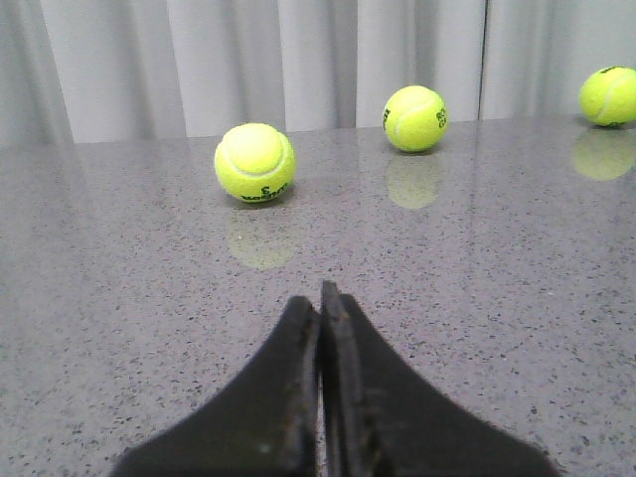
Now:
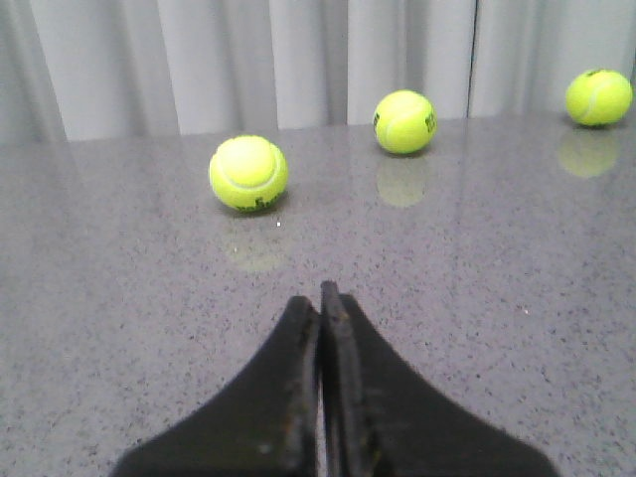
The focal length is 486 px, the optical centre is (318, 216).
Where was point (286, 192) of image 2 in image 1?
[294, 185]
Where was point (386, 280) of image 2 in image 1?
[398, 264]
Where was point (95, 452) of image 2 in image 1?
[82, 430]
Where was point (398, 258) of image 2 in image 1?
[411, 244]
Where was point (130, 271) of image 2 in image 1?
[130, 258]
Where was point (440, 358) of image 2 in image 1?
[459, 337]
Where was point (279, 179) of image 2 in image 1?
[287, 167]
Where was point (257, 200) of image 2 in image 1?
[264, 189]
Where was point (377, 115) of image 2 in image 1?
[386, 111]
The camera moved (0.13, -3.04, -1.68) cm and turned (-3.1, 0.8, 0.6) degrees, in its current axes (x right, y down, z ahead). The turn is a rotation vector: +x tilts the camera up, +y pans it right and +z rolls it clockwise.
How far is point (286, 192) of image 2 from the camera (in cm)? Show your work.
In image 1: (294, 185)
Lens distortion: small
Corrected for the turn = (294, 185) rotated by (3.1, -0.8, -0.6) degrees = (287, 159)
Parallax in y = 159 - 192 = -33 px
Pixels from centre = 159 - 216 = -57 px
Depth = (focal length * move down - pixels from centre * move ahead) / parallax = (486 * (-3.04) - (-57) * (-1.68)) / (-33) = (-1477.44 - 95.76) / (-33) = -1573.2 / (-33) = 47.7 cm
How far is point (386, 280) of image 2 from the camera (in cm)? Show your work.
In image 1: (398, 264)
Lens distortion: small
Corrected for the turn = (398, 264) rotated by (3.1, -0.8, -0.6) degrees = (391, 237)
Parallax in y = 237 - 280 = -43 px
Pixels from centre = 237 - 216 = 21 px
Depth = (focal length * move down - pixels from centre * move ahead) / parallax = (486 * (-3.04) - 21 * (-1.68)) / (-43) = (-1477.44 - (-35.28)) / (-43) = -1442.16 / (-43) = 33.5 cm
